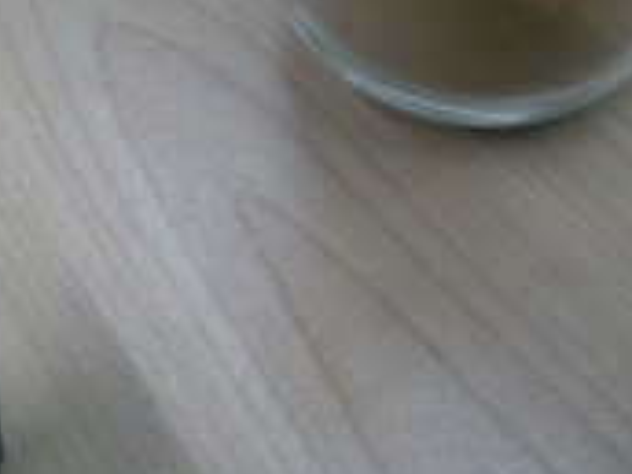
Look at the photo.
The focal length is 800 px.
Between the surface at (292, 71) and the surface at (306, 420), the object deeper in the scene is the surface at (292, 71).
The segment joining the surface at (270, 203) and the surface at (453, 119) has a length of 2.8 centimetres.
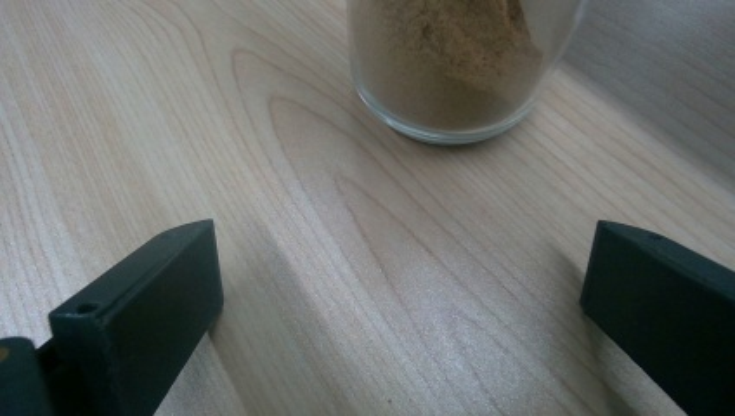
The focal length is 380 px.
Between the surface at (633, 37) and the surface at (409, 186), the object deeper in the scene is the surface at (633, 37).
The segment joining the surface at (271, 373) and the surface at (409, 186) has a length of 6.0 centimetres.
